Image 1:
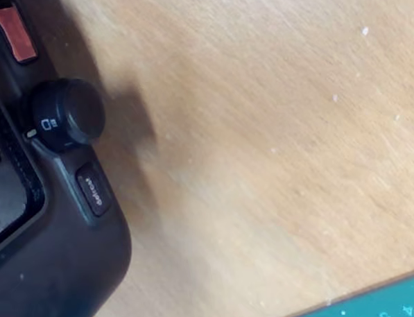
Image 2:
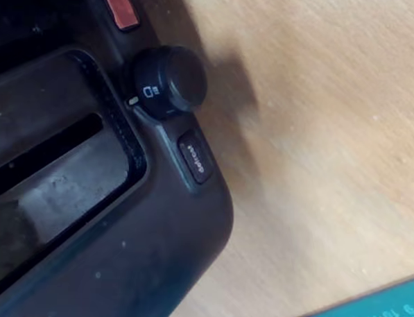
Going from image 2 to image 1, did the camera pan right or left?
right
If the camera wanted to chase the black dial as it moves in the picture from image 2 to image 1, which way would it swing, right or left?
left
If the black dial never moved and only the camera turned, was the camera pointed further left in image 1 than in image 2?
no
